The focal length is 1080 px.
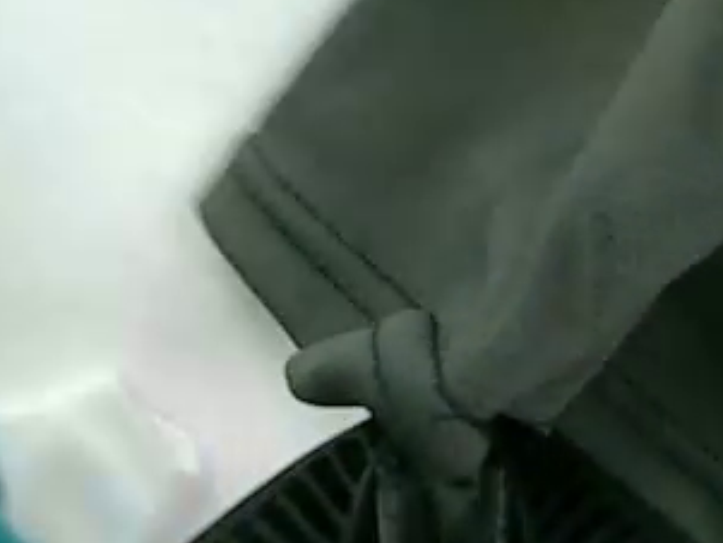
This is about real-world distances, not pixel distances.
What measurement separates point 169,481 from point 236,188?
63 mm

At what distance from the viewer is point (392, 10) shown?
0.706 feet

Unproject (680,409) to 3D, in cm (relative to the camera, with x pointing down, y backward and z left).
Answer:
(2.7, -20.5, -6.2)

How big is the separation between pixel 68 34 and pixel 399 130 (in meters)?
0.076

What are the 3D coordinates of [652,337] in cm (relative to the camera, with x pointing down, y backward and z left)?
(1.3, -20.4, -5.6)

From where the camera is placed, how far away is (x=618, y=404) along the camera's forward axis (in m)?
0.206

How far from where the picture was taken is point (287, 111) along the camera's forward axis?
0.224 m

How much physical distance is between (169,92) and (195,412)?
0.227 feet

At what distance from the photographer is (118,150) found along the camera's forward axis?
0.240 meters

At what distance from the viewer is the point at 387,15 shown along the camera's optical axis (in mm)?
216

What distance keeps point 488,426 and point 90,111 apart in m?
0.146

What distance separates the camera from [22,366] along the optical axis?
0.256m

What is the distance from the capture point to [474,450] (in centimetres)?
12.2

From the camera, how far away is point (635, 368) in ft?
0.675

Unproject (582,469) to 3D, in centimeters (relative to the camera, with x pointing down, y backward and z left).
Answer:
(2.1, -11.4, -2.4)

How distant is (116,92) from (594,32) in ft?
0.335

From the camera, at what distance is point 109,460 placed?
23.4 cm
